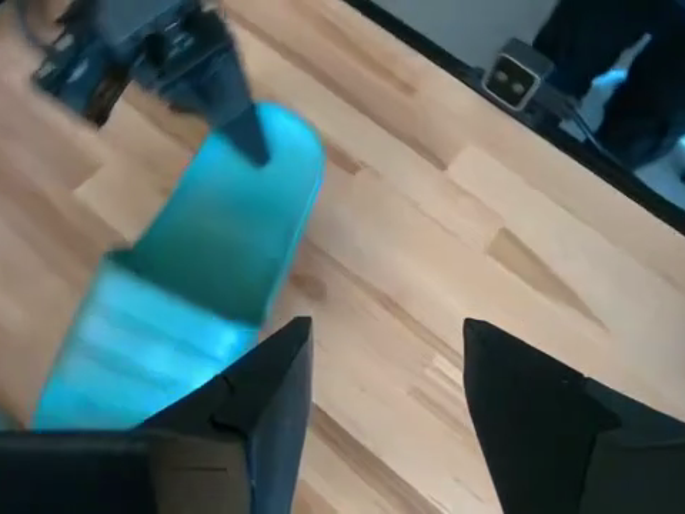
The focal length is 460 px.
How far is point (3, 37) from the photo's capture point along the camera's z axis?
0.429 metres

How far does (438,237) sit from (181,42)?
0.239 meters

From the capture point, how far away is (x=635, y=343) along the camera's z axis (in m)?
0.372

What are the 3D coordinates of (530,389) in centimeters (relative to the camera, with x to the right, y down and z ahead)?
(3.0, 2.1, 7.3)

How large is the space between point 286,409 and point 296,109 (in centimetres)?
38.3

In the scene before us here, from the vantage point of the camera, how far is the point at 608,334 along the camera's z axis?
14.71 inches

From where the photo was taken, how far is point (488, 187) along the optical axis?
410 millimetres

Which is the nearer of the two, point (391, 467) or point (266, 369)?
point (266, 369)

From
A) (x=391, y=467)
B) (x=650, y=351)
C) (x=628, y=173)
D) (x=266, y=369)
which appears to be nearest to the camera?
(x=266, y=369)

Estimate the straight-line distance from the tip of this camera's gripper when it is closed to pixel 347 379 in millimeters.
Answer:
249

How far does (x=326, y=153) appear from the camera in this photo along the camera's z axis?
0.409 metres

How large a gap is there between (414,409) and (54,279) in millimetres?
291

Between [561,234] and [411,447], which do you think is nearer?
[411,447]

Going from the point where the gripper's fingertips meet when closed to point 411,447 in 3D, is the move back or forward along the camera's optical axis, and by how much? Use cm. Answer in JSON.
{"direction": "forward", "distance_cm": 22.6}

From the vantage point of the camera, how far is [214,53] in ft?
0.891

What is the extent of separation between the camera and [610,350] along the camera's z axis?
0.369 m

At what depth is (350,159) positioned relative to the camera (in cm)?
41.0

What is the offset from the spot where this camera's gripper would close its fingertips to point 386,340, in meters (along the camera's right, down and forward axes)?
(0.021, 0.045, 0.250)

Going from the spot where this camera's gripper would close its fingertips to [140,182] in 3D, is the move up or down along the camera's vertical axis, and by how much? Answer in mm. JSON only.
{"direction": "up", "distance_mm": 82}

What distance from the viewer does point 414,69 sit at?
44.8cm

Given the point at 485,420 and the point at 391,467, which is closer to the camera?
the point at 485,420

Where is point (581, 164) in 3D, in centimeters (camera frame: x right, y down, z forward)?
(22.3, -8.6, 42.5)

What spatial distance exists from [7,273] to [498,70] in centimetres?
43.5

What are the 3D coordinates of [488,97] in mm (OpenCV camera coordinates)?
(139, -151, 436)

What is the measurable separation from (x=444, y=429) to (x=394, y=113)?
10.90 inches

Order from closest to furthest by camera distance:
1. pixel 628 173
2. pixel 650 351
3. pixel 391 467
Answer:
pixel 391 467, pixel 650 351, pixel 628 173

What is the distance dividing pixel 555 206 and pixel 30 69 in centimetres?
48.7
